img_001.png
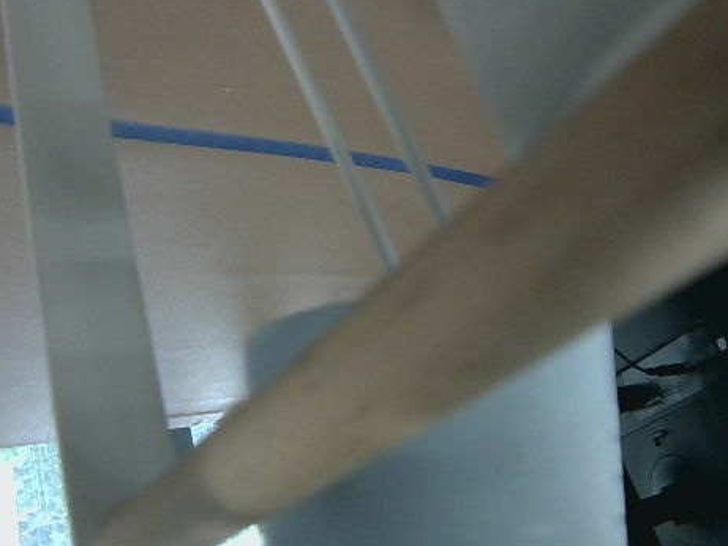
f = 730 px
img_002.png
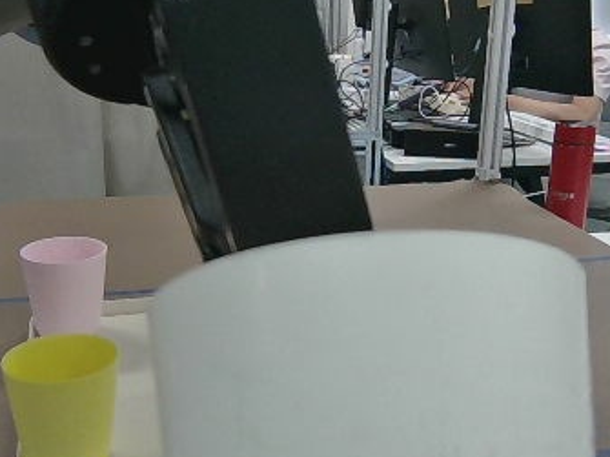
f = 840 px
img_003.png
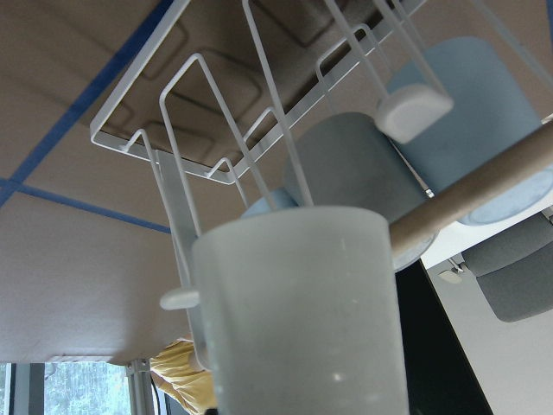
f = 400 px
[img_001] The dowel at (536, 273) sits 51 mm from the camera.
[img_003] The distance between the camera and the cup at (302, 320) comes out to 110 mm.
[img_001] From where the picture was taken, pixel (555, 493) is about 105 mm away.
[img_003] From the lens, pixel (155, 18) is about 239 mm away.
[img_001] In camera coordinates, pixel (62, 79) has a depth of 167 mm.
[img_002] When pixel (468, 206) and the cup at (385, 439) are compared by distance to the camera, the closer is the cup at (385, 439).
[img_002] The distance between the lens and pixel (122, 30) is 215 mm.
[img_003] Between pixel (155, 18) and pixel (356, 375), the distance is 225 mm.
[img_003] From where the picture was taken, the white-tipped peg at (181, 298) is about 190 mm away.
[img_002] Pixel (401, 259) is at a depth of 116 mm.
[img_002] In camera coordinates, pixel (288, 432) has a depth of 113 mm.
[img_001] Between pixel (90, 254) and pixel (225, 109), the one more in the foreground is pixel (90, 254).
